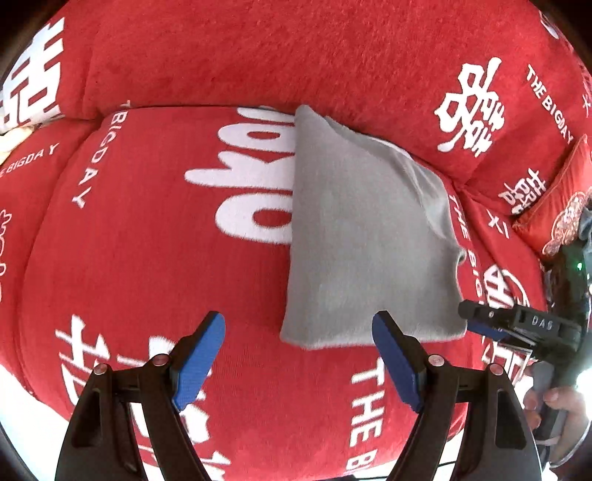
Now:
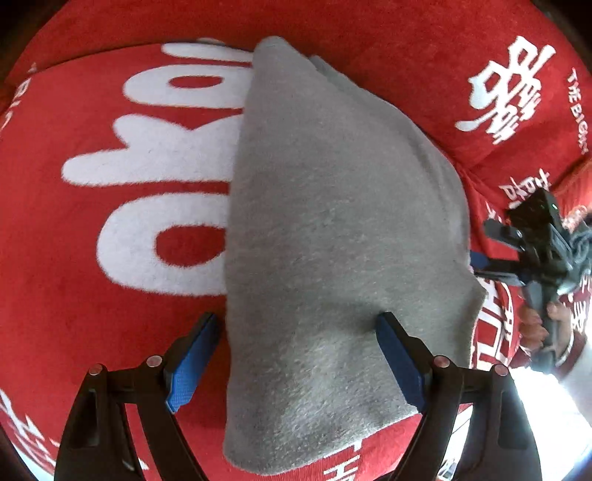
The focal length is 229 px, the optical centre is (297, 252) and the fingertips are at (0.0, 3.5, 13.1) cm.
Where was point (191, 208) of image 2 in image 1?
[272, 201]
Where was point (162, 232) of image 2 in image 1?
[257, 211]
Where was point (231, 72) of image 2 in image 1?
[284, 129]
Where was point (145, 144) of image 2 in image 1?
[241, 168]
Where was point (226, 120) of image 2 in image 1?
[286, 158]
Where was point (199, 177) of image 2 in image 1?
[275, 187]
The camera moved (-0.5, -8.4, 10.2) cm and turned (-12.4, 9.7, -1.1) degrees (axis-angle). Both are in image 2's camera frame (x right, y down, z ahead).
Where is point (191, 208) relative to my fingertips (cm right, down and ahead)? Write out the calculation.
In image 1: (272, 201)
Lens distortion: small
With the camera's turn undone = (272, 201) rotated by (12.4, -9.7, 1.1) degrees = (229, 141)
Shift in y = 141 − 208 = -67 px
Pixels from centre = 141 − 252 = -111 px
Depth = (focal length × move down − pixels from centre × move ahead) / shift = (229 × (-8.4) − (-111) × 10.2) / (-67) = (-1923.6 − (-1132.2)) / (-67) = -791.4 / (-67) = 11.8 cm
Right of the camera ≈ -6.0 cm
Down from the camera ≈ -2.4 cm
Offset = (right, down, depth) − fingertips = (-6.0, -2.4, 11.8) − (0.0, 3.5, 13.1) = (-6.0, -5.9, -1.3) cm
Between the fingers? no
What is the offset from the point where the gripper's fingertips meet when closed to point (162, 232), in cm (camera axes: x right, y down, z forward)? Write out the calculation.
In image 1: (257, 211)
Lens distortion: large, but it mostly cancels out here
With the camera's turn undone = (257, 211) rotated by (12.4, -9.7, 1.1) degrees = (212, 152)
Shift in y = 152 − 232 = -80 px
Pixels from centre = 152 − 252 = -100 px
Depth = (focal length × move down − pixels from centre × move ahead) / shift = (229 × (-8.4) − (-100) × 10.2) / (-80) = (-1923.6 − (-1020)) / (-80) = -903.6 / (-80) = 11.3 cm
Right of the camera ≈ -7.7 cm
Down from the camera ≈ -1.1 cm
Offset = (right, down, depth) − fingertips = (-7.7, -1.1, 11.3) − (0.0, 3.5, 13.1) = (-7.7, -4.6, -1.8) cm
Between the fingers? no
